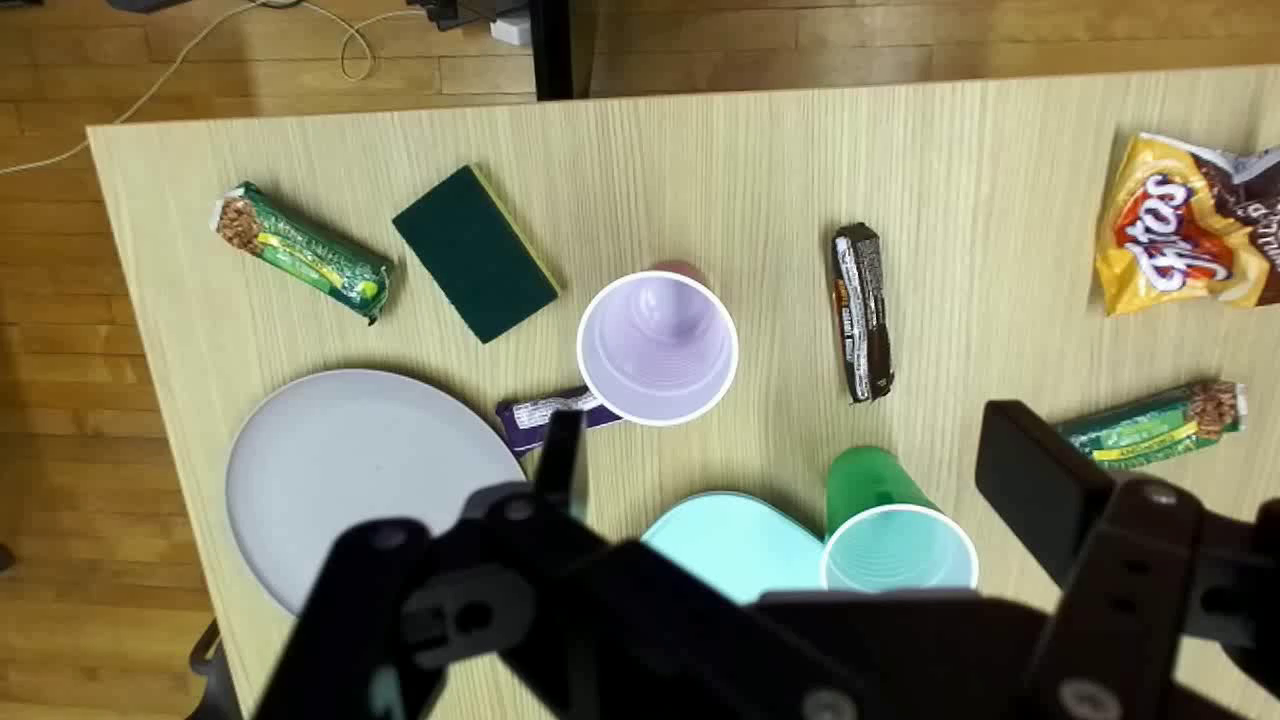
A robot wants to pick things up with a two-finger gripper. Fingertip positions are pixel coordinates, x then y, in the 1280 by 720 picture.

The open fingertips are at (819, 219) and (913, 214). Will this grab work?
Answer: No

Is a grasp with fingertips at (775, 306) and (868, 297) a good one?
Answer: No

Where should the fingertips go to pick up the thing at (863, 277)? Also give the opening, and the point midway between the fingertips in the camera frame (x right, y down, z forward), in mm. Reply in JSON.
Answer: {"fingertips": [[820, 318], [896, 305]], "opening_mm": 51, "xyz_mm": [148, -34, 507]}

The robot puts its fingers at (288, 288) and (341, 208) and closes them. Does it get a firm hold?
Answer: Yes

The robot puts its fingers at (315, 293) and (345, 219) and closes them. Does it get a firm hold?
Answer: Yes

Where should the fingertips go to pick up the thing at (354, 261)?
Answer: [[295, 281], [328, 212]]

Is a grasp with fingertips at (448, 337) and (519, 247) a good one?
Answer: No

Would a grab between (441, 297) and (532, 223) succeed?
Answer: Yes

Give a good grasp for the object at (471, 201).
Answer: [[435, 288], [531, 220]]

